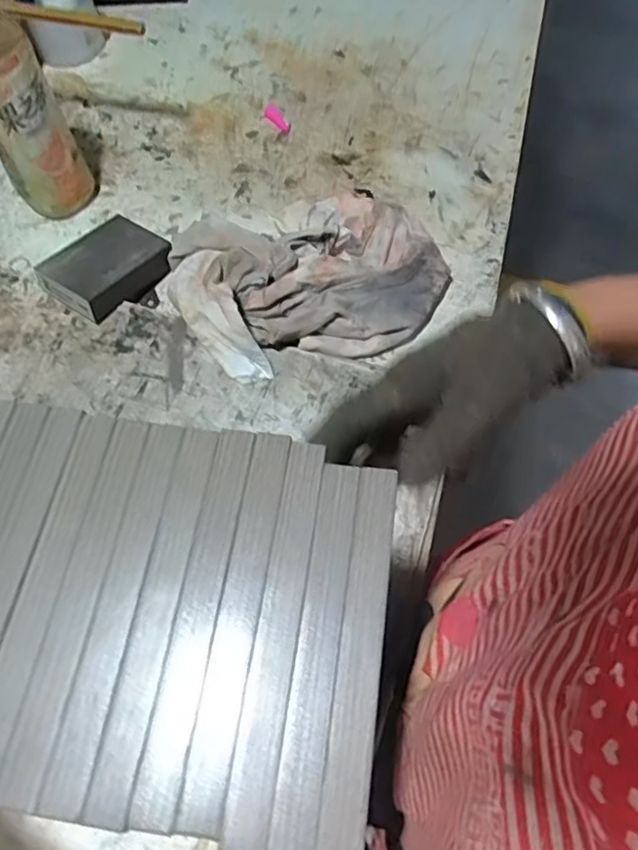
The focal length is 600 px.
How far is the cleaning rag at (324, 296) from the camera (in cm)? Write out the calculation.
Edge pixels: (176, 311), (445, 260)
True size ≈ 23.7 cm
Apparent size = √((445 − 176)² + (311 − 260)²) = 274 px
Distance = focal length × true size / apparent size = 600 × 23.7 / 274 = 51.9 cm
